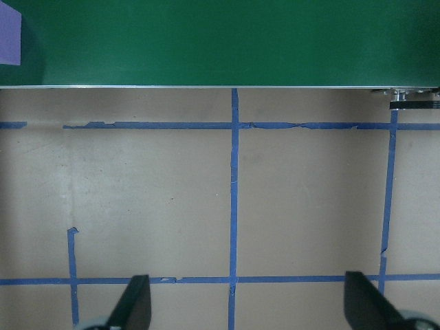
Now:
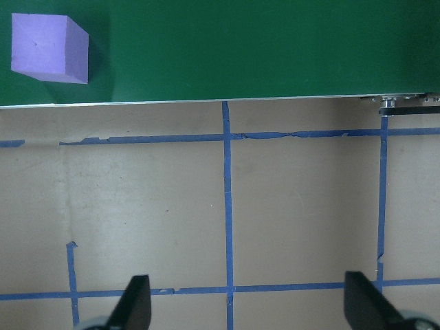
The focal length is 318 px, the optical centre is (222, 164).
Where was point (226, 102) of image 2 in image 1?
[235, 90]
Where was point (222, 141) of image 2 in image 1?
[230, 130]
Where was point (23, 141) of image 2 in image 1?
[25, 123]
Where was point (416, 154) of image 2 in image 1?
[425, 149]
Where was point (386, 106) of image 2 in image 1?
[397, 100]
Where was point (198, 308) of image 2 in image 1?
[199, 298]
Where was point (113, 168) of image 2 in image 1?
[117, 154]
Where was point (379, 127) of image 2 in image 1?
[388, 121]
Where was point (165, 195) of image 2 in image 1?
[170, 183]
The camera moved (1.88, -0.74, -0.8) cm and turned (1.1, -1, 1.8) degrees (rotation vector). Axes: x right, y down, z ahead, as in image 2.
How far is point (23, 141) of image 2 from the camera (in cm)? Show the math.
Match in image 1: (25, 123)
Lens distortion: small
Corrected for the turn = (25, 123) rotated by (-1.1, 1, -1.8) degrees = (32, 136)
Shift in x = 32 - 23 = 9 px, too small to triangulate
Depth by eye ~ 47.2 cm
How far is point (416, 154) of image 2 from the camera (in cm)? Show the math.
Match in image 1: (425, 149)
Lens distortion: small
Corrected for the turn = (425, 149) rotated by (-1.1, 1, -1.8) degrees = (432, 148)
Shift in x = 432 - 416 = 16 px
Pixels from centre = 432 - 222 = 210 px
Depth = (focal length * move right - pixels from centre * move ahead) / shift = (318 * 1.88 - 210 * (-0.8)) / 16 = (597.84 - (-168)) / 16 = 765.84 / 16 = 47.9 cm
